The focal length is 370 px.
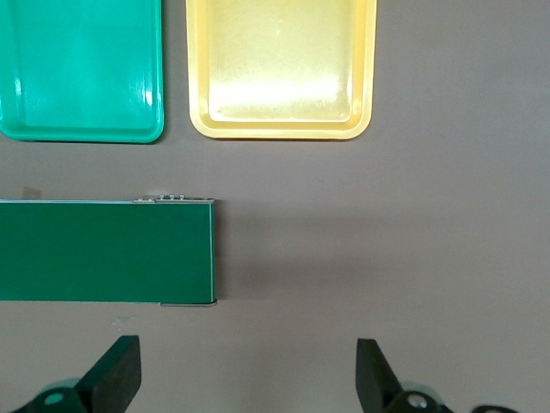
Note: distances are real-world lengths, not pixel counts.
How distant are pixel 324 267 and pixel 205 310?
0.212 m

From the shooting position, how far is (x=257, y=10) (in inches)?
21.26

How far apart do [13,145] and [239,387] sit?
1.788 feet

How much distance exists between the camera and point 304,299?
0.611 metres

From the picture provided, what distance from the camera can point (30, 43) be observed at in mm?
552

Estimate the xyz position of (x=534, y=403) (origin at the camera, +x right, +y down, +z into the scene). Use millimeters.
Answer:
(456, 348, 636)

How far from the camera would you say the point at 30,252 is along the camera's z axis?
0.532 m

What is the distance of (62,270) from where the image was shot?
0.535 meters

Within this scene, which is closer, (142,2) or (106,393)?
(106,393)

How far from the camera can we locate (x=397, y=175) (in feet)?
1.891

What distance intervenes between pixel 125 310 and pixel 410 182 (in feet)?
1.686

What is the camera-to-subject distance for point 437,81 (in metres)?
0.553

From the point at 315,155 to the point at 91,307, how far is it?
45.2 centimetres

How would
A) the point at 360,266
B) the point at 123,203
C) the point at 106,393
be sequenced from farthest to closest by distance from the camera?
the point at 360,266
the point at 123,203
the point at 106,393

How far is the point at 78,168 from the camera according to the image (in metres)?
0.582

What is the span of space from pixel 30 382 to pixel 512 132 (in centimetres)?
90.9

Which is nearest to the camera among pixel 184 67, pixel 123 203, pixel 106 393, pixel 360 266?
pixel 106 393

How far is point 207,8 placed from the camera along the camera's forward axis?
0.538 meters

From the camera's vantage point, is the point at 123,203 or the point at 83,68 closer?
the point at 123,203

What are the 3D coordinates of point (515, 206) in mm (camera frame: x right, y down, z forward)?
(383, 0, 581)

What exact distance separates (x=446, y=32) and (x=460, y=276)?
1.241 feet

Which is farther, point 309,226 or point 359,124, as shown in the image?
point 309,226

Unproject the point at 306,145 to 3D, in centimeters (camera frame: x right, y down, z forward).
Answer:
(4.8, -9.4, 57.1)
